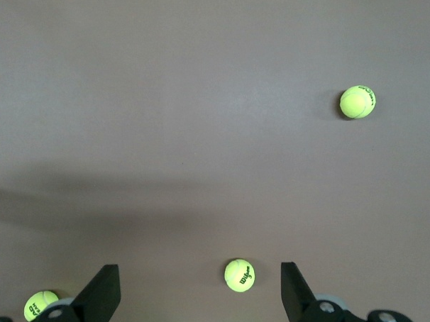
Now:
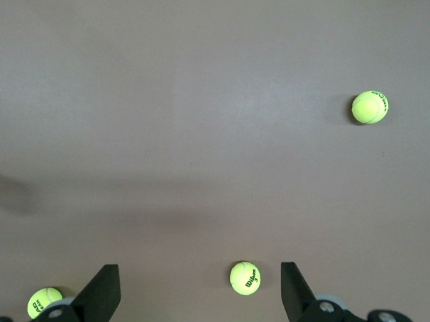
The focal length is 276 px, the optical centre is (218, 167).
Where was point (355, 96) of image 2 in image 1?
[343, 91]
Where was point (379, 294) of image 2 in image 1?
[373, 287]
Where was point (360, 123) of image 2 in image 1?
[349, 118]
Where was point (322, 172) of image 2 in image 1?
[313, 168]
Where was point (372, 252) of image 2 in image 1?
[365, 245]
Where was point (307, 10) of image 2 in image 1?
[293, 7]
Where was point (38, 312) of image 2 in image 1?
[35, 315]
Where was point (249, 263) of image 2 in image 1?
[243, 260]
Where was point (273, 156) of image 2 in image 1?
[264, 153]
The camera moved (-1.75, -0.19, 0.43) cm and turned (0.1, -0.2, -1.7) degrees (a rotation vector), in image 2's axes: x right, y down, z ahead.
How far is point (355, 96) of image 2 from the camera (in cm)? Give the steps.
Same point in image 1: (343, 91)
Lens distortion: small
With the camera's turn undone = (343, 91) rotated by (-0.1, 0.2, 1.7) degrees = (346, 95)
Shift in x = 346 − 355 = -9 px, too small to triangulate
Estimated depth ≈ 59.8 cm
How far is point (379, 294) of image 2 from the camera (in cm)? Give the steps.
Same point in image 1: (373, 287)
Lens distortion: small
With the camera's turn undone = (373, 287) rotated by (-0.1, 0.2, 1.7) degrees = (371, 292)
Shift in x = 371 − 379 = -8 px, too small to triangulate
Estimated depth ≈ 65.8 cm
